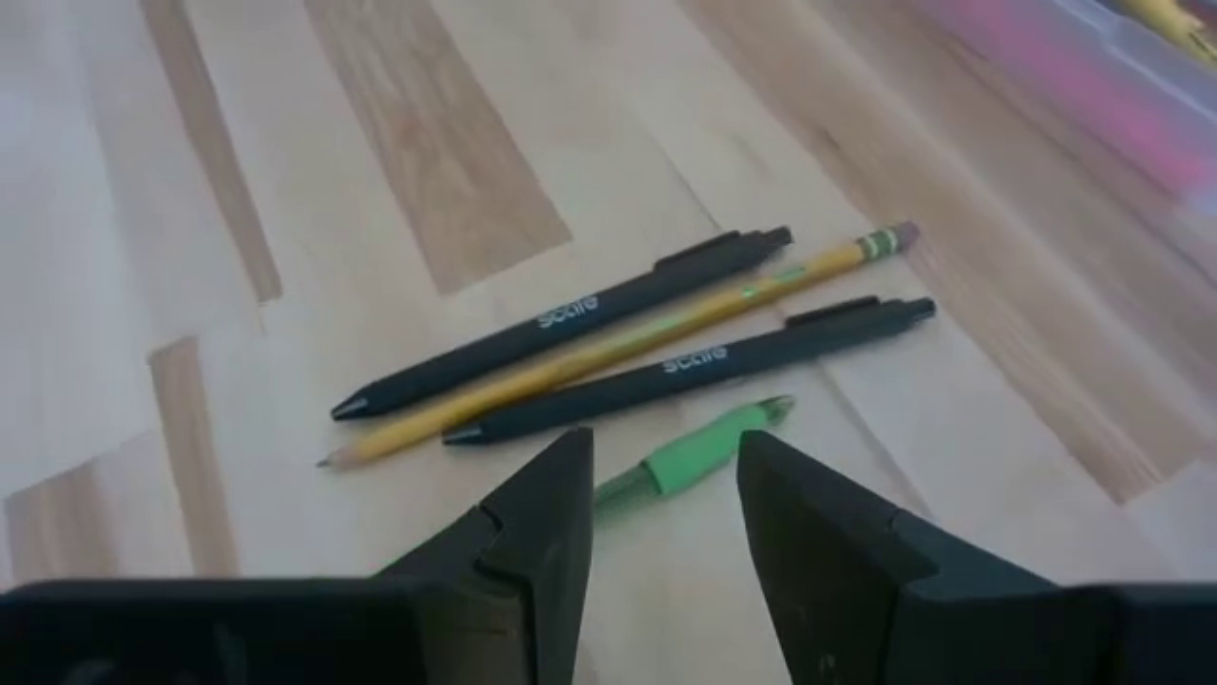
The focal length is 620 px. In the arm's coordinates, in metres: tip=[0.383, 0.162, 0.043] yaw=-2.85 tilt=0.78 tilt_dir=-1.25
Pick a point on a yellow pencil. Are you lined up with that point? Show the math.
Yellow pencil: pixel (609, 349)
Spot straight below the gripper: (656, 510)
Error right in the image ≈ -0.012 m
Error up in the image ≈ 0.045 m
Image right, in the arm's axes = (cos(yaw), sin(yaw)) = (cos(-2.85), sin(-2.85)) = (-0.958, -0.287)
Image up, in the arm's axes = (-sin(yaw), cos(yaw)) = (0.287, -0.958)
Move = error right × image right + error up × image up = -0.012 × (-0.958, -0.287) + 0.045 × (0.287, -0.958) = (0.024, -0.040) m
New position = tip + move = (0.383, 0.162) + (0.024, -0.040) = (0.407, 0.122) m
Length of the move = √(0.024² + (-0.040)²) = 0.047 m
Lined up (within 0.02 m)? 0.047 ≥ 0.02, so no
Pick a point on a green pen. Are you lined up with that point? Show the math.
Green pen: pixel (695, 453)
Spot straight below the gripper: (656, 510)
Error right in the image ≈ 0.010 m
Error up in the image ≈ 0.013 m
Image right, in the arm's axes = (cos(yaw), sin(yaw)) = (cos(-2.85), sin(-2.85)) = (-0.958, -0.287)
Image up, in the arm's axes = (-sin(yaw), cos(yaw)) = (0.287, -0.958)
Move = error right × image right + error up × image up = 0.010 × (-0.958, -0.287) + 0.013 × (0.287, -0.958) = (-0.006, -0.015) m
New position = tip + move = (0.383, 0.162) + (-0.006, -0.015) = (0.377, 0.147) m
Length of the move = √((-0.006)² + (-0.015)²) = 0.016 m
Lined up (within 0.02 m)? 0.016 < 0.02, so yes
